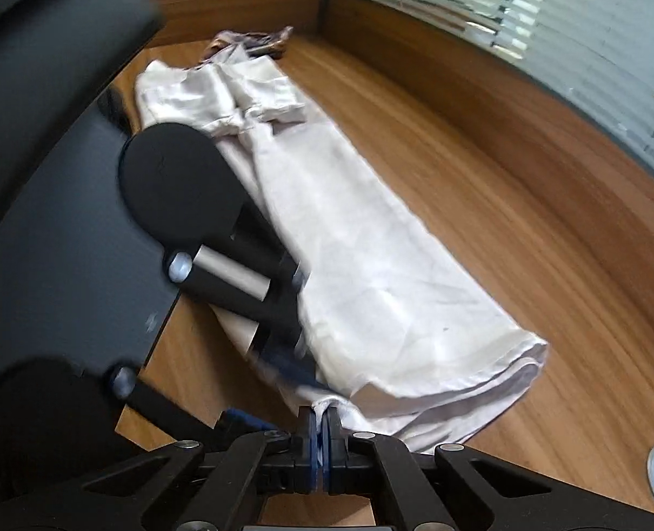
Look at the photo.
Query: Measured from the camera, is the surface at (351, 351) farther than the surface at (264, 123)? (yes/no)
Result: no
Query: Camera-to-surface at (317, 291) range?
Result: 32 centimeters
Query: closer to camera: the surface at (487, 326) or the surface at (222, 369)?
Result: the surface at (222, 369)
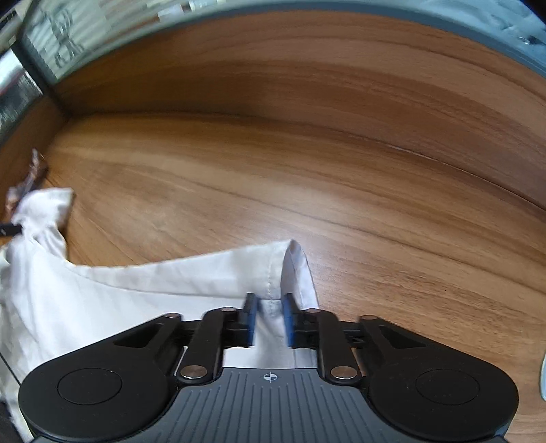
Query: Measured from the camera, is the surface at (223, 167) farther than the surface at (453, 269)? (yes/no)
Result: yes
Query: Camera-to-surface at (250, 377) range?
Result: 5 centimeters
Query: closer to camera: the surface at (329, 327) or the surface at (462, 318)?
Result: the surface at (329, 327)
